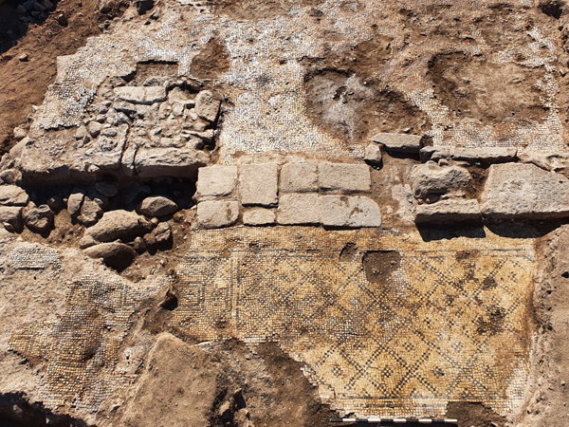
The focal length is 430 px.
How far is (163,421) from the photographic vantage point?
2988 mm

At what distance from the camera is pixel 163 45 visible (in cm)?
487

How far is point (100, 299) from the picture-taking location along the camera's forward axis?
3580 millimetres

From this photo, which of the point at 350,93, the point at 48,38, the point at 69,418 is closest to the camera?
the point at 69,418

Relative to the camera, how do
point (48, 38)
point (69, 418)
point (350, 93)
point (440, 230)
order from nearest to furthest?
point (69, 418) → point (440, 230) → point (350, 93) → point (48, 38)

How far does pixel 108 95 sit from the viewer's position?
4.56 m

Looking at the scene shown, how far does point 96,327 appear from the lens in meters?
3.50

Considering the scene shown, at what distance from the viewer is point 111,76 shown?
4674 millimetres

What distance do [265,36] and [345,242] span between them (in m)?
2.61

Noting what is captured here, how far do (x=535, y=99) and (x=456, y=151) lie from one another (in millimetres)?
1143

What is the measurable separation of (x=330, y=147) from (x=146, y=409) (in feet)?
9.09

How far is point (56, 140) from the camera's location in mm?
4371

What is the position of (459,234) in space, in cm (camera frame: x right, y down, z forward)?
(154, 19, 385)

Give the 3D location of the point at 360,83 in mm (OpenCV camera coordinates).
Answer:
(809, -1385, 4611)

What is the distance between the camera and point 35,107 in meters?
4.67

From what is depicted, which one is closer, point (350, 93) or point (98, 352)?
point (98, 352)

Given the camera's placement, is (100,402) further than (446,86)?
No

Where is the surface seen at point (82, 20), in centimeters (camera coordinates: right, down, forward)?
(-268, -257, 572)

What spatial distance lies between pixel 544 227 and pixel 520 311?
82cm

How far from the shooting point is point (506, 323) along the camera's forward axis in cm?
352

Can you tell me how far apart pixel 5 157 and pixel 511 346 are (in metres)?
5.27

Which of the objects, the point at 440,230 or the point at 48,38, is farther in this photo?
the point at 48,38

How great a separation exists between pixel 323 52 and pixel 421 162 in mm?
1658
